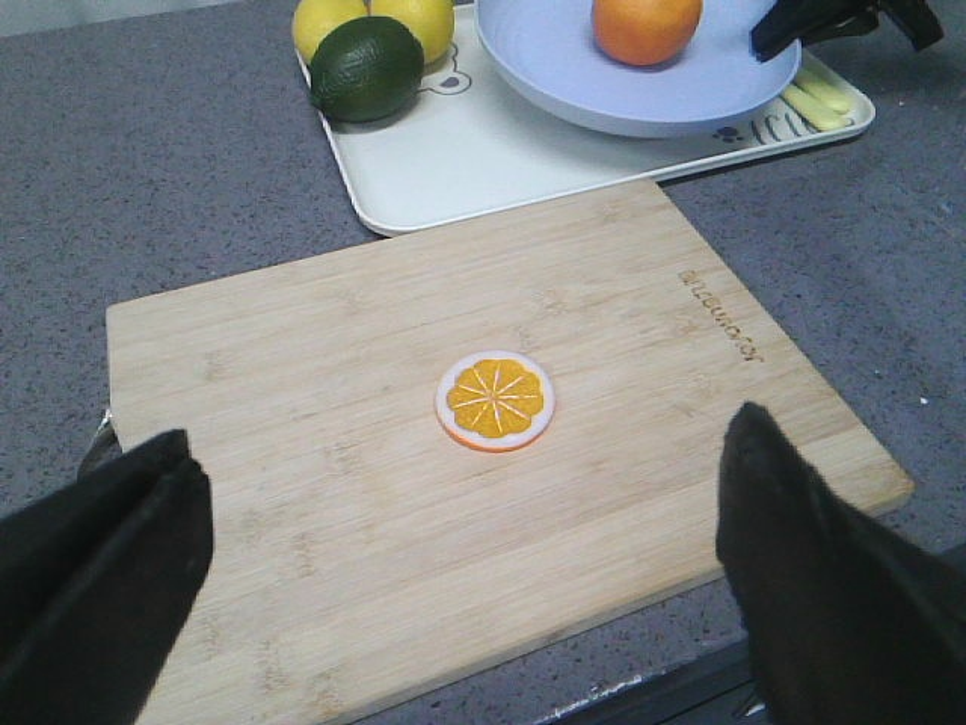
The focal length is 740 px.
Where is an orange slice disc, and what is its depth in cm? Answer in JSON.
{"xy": [494, 396], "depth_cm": 35.1}
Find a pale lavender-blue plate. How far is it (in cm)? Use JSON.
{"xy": [538, 41], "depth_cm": 55.1}
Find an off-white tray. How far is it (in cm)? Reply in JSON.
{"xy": [474, 151], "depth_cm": 51.1}
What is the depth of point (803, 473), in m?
0.086
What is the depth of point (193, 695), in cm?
26.8
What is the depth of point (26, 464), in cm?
34.8
